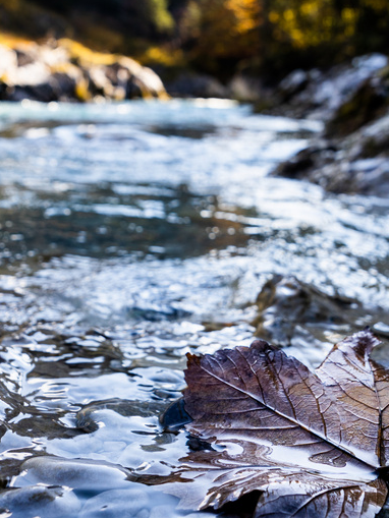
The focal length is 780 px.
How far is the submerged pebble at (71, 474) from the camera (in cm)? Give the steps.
Opposite edges: (16, 477), (131, 485)
Actual size ≈ 5.3 cm
Size in the image = sqrt((131 - 16)^2 + (485 - 477)^2) = 115 px
Distance = focal length * actual size / size in the image = 780 * 5.3 / 115 = 35.9 cm
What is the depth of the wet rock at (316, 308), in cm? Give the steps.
Opposite edges: (260, 291), (356, 327)
Actual size ≈ 7.6 cm
Size in the image = sqrt((356 - 260)^2 + (327 - 291)^2) = 103 px
Distance = focal length * actual size / size in the image = 780 * 7.6 / 103 = 57.6 cm
